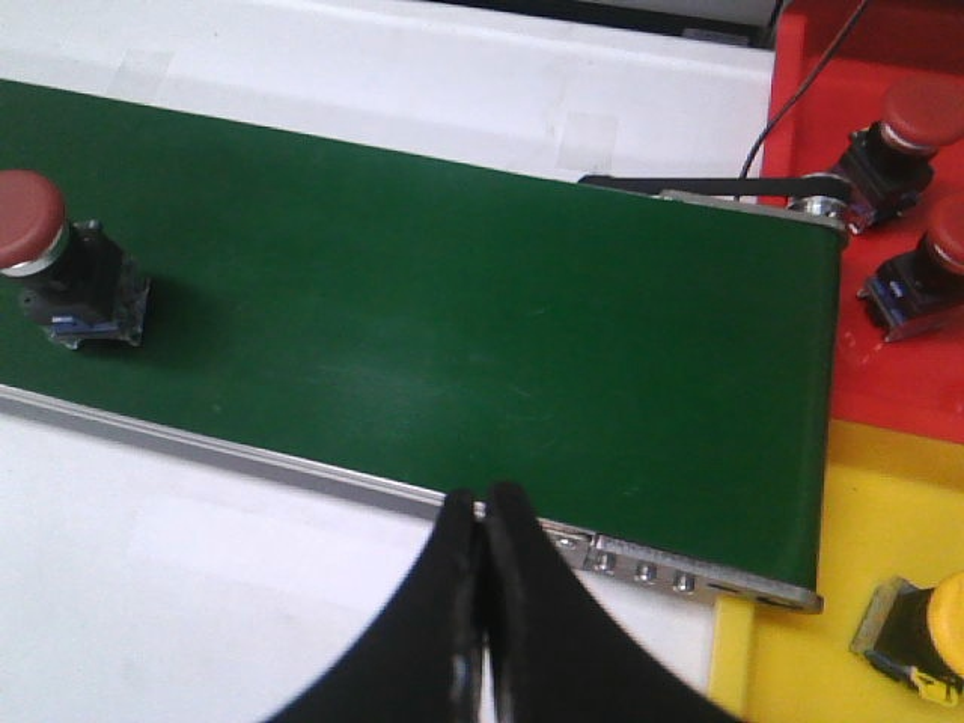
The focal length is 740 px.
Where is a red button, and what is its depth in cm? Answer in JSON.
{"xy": [32, 202], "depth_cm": 24.9}
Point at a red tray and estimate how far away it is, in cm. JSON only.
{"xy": [901, 384], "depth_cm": 35.1}
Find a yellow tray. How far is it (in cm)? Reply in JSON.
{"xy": [785, 666], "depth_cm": 30.6}
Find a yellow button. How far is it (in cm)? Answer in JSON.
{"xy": [945, 609], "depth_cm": 24.5}
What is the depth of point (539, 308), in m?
0.305
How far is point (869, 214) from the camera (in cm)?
36.6
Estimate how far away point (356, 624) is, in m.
0.327
